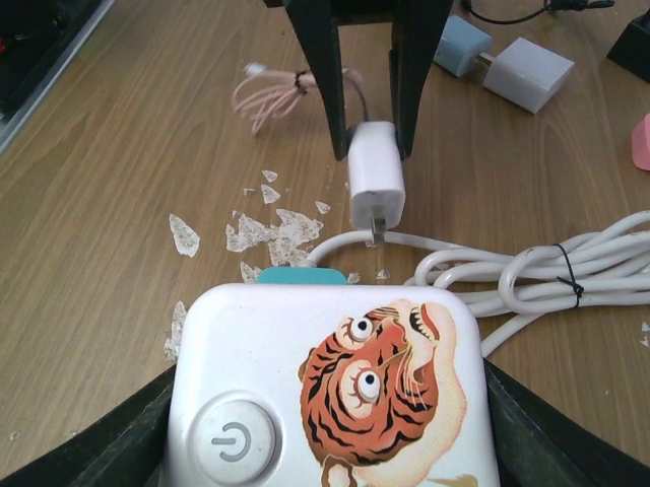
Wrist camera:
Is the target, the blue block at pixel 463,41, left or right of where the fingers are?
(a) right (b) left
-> (a)
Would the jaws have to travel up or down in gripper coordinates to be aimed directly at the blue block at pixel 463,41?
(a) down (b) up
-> (b)
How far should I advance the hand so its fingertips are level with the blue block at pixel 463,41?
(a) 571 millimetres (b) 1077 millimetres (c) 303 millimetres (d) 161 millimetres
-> (c)
